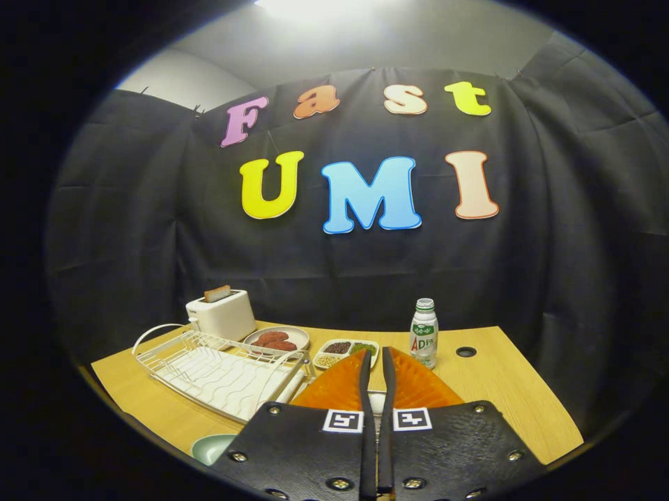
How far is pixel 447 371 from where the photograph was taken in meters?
0.403

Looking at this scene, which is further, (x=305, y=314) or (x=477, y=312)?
(x=305, y=314)

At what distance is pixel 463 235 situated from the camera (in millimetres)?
689

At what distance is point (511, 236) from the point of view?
0.628 metres

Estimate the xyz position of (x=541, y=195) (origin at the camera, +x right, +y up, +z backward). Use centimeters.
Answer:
(73.3, 25.2, -55.1)

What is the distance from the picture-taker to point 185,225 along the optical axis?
3.187 feet

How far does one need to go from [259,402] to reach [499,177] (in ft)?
3.391

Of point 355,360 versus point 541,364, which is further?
point 541,364

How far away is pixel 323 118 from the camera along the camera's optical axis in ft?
2.606

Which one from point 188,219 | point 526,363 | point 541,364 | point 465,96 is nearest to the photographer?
point 526,363

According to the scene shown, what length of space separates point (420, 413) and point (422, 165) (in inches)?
32.42

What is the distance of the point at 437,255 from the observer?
72.0cm

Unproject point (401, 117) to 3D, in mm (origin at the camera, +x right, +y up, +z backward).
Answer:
(228, 599, -720)

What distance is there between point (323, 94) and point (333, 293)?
0.972m

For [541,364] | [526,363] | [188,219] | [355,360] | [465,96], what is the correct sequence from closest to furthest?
[355,360] < [526,363] < [541,364] < [465,96] < [188,219]

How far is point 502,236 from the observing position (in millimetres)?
637

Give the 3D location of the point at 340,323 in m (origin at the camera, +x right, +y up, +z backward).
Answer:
(0.014, -0.316, -0.823)

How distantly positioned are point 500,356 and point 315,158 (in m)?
0.953

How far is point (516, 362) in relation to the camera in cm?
34.7

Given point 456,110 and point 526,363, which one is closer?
point 526,363

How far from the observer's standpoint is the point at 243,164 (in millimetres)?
885

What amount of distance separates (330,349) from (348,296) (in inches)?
11.00

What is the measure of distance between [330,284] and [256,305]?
1.155ft
